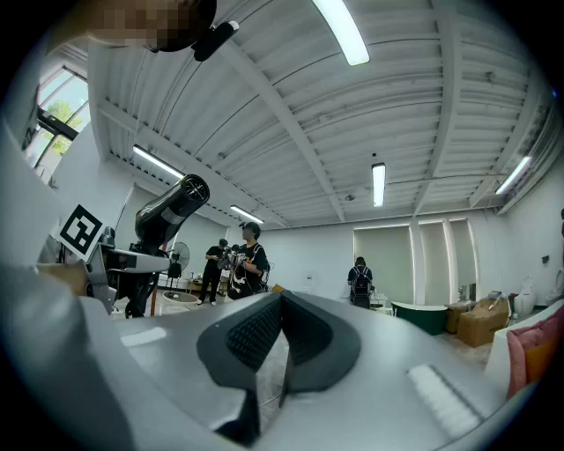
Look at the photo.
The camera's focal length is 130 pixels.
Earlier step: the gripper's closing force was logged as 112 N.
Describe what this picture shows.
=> A fisheye view past a gripper's dark jaws shows a black hair dryer on a stand, a few people in dark clothes, and cardboard boxes in a big white room.
How far into the scene is pixel [221, 188], counting from the camera in centimetres? Return JSON.
=> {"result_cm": 297}
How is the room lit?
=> It is brightly lit by long tube lights on the ceiling, with some daylight from a window.
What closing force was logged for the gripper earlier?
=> The logged closing force was 112 N.
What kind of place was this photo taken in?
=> A large white indoor room
